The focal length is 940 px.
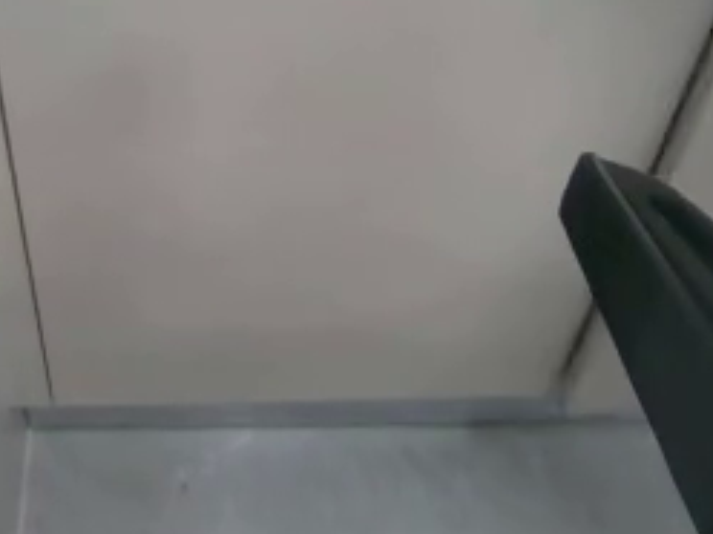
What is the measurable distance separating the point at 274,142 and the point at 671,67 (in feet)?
0.775

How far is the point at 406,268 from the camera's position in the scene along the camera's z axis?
0.685m

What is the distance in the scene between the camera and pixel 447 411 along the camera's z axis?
0.866m

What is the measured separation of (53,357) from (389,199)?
285 mm

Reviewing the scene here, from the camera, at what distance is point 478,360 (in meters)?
0.773

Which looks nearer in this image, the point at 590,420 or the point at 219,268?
the point at 219,268

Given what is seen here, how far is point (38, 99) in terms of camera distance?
1.754 feet

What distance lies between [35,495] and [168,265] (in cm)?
24.5

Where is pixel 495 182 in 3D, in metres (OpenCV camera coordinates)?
(0.086, -0.055, 0.640)

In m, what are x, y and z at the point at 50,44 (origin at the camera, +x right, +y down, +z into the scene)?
(-0.174, -0.127, 0.510)

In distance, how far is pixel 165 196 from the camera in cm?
60.2

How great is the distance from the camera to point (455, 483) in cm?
82.9

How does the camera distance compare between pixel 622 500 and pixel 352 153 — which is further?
pixel 622 500

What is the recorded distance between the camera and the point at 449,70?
570 millimetres

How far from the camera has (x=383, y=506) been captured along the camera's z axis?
0.802 metres

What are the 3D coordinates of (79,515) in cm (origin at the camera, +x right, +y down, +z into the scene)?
(-22.4, 20.2, 73.7)

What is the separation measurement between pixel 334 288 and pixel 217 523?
22.7 cm

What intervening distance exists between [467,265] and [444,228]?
42 mm

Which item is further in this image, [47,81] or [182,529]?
[182,529]

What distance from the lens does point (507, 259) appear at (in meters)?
0.693

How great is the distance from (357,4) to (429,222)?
0.179m
